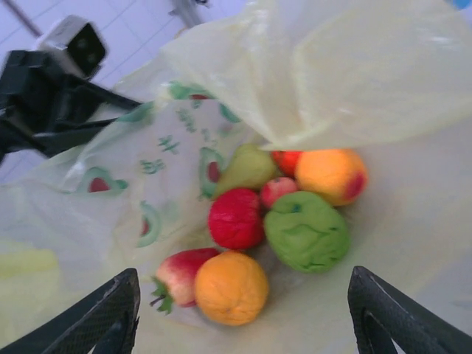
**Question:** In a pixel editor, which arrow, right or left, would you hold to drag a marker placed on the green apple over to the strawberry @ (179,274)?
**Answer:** left

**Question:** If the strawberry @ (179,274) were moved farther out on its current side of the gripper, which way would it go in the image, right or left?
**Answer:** left

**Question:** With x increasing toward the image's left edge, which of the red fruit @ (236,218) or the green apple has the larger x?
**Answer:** the red fruit

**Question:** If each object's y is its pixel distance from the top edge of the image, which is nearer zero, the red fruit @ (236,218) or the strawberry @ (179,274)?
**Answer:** the red fruit

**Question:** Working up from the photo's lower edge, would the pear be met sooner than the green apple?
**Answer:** no

